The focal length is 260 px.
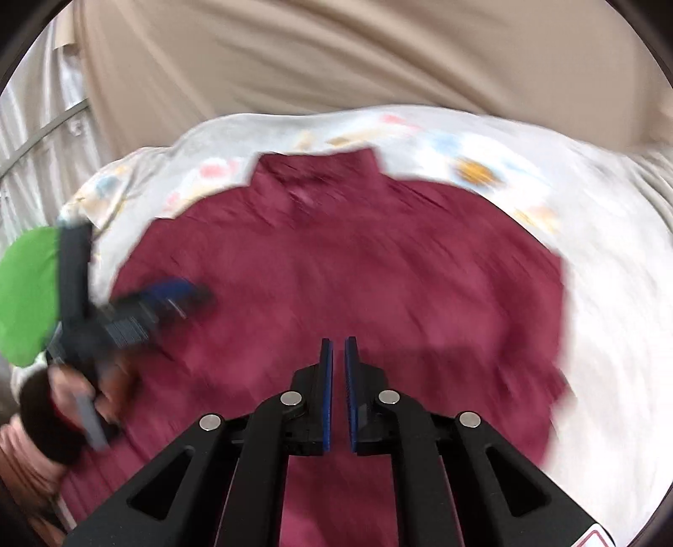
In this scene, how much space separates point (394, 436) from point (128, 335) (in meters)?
0.187

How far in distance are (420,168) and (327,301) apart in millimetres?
207

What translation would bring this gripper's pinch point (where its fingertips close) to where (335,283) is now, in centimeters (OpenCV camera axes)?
(-0.4, -3.3, 7.6)

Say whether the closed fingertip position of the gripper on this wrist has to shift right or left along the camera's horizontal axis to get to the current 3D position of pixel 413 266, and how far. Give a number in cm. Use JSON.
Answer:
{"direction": "right", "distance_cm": 5.8}

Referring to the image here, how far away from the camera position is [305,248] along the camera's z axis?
23.5 centimetres

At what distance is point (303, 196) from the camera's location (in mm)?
311

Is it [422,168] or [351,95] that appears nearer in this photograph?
[422,168]

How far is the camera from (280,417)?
64 millimetres

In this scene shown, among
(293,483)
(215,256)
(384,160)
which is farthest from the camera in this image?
(384,160)

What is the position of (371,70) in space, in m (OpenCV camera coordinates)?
(0.055, -0.350, 0.328)

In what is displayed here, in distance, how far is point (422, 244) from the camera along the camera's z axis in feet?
0.676

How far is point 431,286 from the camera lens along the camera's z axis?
18.6cm

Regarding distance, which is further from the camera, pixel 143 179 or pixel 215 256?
pixel 143 179

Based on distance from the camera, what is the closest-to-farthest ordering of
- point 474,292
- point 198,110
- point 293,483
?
point 293,483 < point 474,292 < point 198,110

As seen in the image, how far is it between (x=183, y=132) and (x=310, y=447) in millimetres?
780

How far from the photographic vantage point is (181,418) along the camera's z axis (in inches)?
6.37

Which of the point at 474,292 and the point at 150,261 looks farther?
the point at 150,261

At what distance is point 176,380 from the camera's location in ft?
0.605

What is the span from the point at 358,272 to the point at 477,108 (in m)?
0.393

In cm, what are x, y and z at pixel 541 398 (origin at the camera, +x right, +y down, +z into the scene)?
(13.0, 7.7, 11.4)

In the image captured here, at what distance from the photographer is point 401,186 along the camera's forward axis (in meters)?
0.263

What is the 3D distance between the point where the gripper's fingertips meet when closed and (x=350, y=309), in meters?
0.063

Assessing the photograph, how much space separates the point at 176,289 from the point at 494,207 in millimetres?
318

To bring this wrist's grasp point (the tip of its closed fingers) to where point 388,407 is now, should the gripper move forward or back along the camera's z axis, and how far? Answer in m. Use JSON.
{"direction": "back", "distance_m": 0.060}

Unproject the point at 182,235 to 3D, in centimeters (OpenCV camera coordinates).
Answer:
(-21.9, -6.1, 31.3)

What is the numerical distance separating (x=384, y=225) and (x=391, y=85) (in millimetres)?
311

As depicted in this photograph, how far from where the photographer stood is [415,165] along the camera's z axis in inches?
11.38
